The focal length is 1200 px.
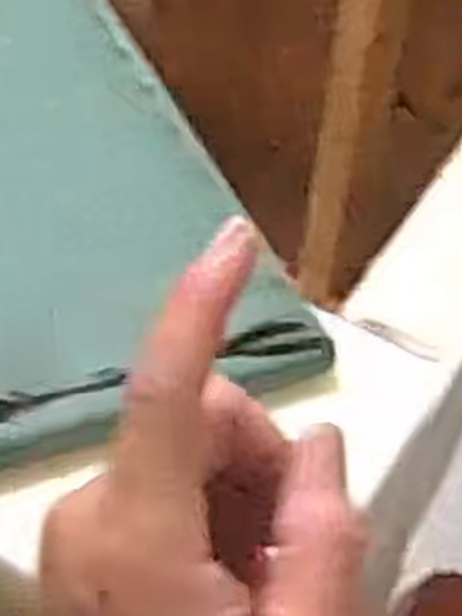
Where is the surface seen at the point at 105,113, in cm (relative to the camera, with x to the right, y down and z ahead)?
(-6.3, -9.9, 60.4)

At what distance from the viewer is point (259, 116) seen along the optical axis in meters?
1.411

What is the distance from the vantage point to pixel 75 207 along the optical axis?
22.64 inches

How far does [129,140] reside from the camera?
23.47 inches

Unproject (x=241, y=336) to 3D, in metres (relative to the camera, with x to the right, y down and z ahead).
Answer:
(0.004, 0.011, 0.511)

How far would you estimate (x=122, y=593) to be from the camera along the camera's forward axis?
302mm

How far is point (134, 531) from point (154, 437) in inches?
0.91

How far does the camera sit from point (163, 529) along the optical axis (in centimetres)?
30.1

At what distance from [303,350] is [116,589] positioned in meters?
0.235

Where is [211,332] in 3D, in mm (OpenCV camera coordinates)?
(-5, 6, 309)

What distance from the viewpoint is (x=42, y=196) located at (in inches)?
22.71

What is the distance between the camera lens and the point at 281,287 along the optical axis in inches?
20.98

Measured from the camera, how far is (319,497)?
0.326 metres

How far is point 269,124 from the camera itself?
1414 millimetres
